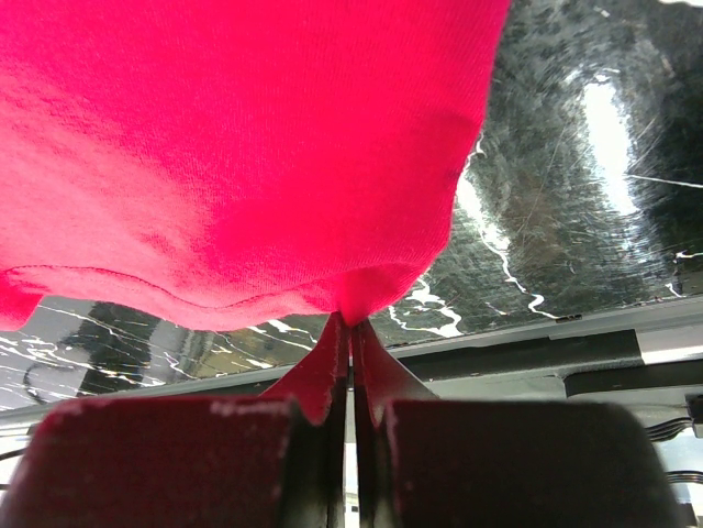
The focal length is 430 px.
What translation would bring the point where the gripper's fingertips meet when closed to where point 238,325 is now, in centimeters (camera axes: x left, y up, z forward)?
(4.3, -0.2, 1.4)

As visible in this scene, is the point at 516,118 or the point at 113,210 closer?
the point at 516,118

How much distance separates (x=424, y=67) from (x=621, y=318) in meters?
0.15

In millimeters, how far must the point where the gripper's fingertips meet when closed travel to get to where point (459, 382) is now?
90

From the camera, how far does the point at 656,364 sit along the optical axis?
6.69 inches

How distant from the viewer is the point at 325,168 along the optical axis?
0.10 meters

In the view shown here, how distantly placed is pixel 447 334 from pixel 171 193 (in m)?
0.11

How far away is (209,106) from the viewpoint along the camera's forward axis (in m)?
0.08

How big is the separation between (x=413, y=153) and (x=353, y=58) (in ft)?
0.08

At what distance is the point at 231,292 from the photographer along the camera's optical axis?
0.14m

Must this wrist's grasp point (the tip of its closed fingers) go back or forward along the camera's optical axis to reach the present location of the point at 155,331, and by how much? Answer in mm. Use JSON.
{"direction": "forward", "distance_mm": 50}

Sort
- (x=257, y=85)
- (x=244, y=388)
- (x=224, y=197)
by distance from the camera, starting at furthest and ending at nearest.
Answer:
(x=244, y=388) > (x=224, y=197) > (x=257, y=85)

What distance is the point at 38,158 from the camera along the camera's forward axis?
0.10 meters

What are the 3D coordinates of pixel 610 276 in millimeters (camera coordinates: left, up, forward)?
(-73, -2, 123)

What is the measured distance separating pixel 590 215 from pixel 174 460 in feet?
0.34

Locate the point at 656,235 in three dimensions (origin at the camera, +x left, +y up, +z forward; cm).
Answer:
(-7.5, 0.8, 10.6)

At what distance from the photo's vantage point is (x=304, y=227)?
4.39 inches

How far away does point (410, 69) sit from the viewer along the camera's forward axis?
7.3cm

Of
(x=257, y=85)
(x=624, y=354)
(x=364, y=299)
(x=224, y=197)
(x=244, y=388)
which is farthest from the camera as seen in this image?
(x=244, y=388)

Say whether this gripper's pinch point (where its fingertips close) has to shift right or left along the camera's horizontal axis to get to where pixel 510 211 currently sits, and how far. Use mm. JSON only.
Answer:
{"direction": "right", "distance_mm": 39}

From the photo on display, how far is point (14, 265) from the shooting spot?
142 millimetres

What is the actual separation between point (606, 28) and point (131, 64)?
0.264 ft

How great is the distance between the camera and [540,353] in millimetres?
188

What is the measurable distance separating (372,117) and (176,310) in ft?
0.37

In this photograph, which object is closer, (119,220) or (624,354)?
(119,220)

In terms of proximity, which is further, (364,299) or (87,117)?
(364,299)

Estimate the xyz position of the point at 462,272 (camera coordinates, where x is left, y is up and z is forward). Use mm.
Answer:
(-32, -1, 129)
